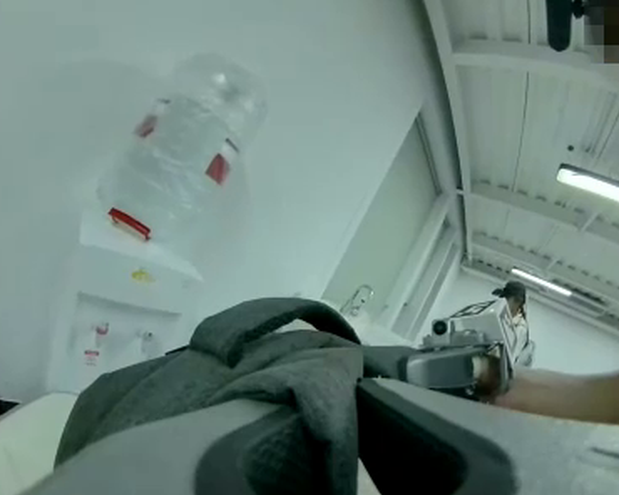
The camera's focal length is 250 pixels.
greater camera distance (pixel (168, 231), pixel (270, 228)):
pixel (270, 228)
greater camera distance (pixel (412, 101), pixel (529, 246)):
pixel (529, 246)
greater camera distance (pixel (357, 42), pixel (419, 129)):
pixel (419, 129)
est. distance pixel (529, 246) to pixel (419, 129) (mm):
3126
